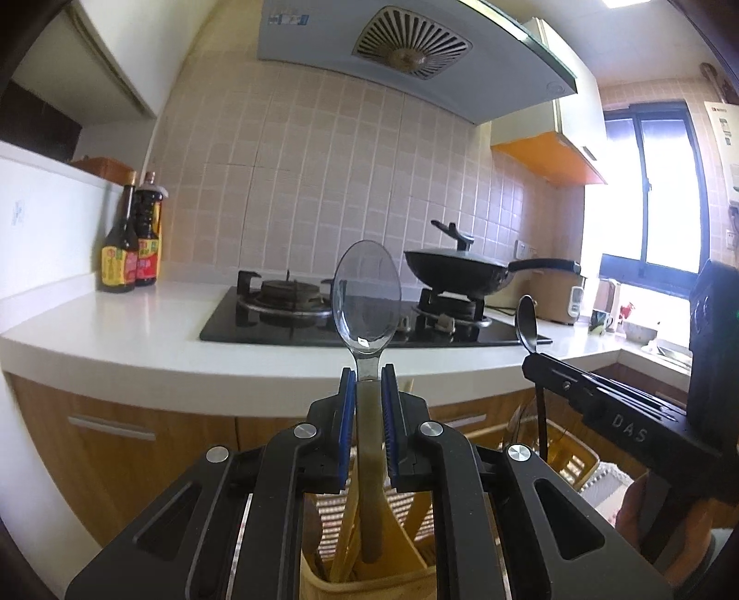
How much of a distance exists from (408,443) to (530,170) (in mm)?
1483

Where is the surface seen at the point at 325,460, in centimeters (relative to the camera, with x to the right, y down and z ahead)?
(-1.2, 4.2, 7.0)

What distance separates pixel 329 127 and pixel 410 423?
0.932 meters

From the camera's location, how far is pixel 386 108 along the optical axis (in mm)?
821

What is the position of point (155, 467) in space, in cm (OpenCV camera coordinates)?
(-27.3, 20.5, 24.1)

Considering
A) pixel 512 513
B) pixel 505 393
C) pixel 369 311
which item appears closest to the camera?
pixel 512 513

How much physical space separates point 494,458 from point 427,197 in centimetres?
100.0

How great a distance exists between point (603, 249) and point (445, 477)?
1770mm

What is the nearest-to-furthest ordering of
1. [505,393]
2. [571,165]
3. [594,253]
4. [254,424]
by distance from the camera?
[254,424] → [505,393] → [571,165] → [594,253]

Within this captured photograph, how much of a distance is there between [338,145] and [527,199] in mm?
919

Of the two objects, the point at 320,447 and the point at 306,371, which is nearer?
the point at 320,447

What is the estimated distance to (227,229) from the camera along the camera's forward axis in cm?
74.0

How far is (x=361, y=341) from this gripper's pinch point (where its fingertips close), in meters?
0.020

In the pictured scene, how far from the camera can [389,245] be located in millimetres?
939

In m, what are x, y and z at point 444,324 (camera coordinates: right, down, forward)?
(0.140, 0.033, 0.518)

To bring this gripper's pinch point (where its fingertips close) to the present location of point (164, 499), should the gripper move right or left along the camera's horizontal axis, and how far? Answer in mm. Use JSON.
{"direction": "left", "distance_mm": 51}

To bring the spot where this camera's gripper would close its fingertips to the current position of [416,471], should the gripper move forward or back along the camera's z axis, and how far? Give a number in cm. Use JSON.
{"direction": "back", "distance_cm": 6.4}

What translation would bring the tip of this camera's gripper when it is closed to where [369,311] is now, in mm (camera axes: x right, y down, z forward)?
(0, -33, 0)

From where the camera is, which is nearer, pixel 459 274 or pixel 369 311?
pixel 369 311

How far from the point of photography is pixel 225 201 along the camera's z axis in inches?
28.29

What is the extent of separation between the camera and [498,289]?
666 mm

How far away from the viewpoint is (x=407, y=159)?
893 mm

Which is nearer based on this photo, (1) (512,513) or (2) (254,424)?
(1) (512,513)

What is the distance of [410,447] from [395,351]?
33.3 centimetres

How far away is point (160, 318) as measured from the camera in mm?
358

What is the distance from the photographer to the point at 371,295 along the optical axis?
132 millimetres

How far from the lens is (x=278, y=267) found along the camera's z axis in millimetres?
824
